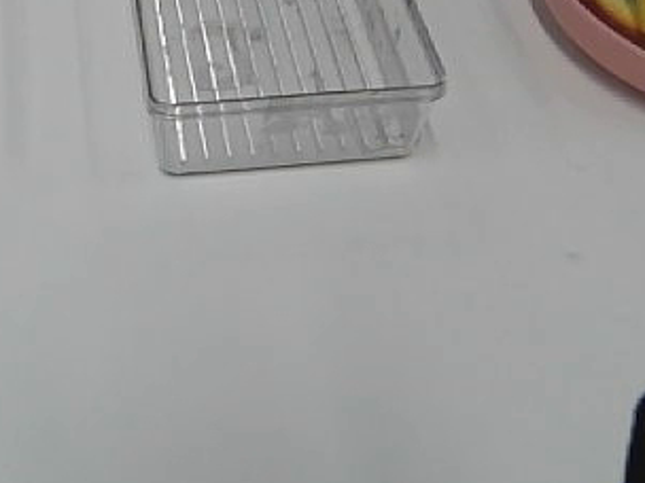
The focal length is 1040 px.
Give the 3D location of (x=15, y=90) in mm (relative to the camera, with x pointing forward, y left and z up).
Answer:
(498, 150, 74)

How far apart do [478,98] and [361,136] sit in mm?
77

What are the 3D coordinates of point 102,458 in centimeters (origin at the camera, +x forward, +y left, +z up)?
(38.4, 8.1, -8.0)

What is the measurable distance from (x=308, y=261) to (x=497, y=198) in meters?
0.097

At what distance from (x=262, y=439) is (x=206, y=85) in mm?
197

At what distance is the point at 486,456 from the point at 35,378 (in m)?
0.174

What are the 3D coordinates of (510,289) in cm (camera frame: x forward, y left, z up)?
(45.7, -7.9, -2.0)

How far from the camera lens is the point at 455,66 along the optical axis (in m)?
0.545

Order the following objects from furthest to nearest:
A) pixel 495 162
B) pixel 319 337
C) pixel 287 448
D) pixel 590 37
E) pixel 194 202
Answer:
pixel 590 37 → pixel 495 162 → pixel 194 202 → pixel 319 337 → pixel 287 448

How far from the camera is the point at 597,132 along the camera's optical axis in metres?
0.524

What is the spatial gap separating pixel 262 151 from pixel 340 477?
0.159 meters

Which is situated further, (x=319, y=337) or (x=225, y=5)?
(x=225, y=5)

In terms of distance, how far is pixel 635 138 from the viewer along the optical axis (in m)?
0.525

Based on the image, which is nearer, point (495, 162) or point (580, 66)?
point (495, 162)

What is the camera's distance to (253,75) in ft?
1.721

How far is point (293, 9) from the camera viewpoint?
1.841ft

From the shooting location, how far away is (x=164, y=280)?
0.438m

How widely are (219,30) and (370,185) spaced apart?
0.128 m

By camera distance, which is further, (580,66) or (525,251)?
(580,66)

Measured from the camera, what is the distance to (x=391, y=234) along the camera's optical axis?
18.46 inches

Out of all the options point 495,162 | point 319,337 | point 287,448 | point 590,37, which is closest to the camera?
point 287,448

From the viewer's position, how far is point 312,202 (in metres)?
0.476

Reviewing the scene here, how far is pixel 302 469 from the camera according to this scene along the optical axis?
1.287ft
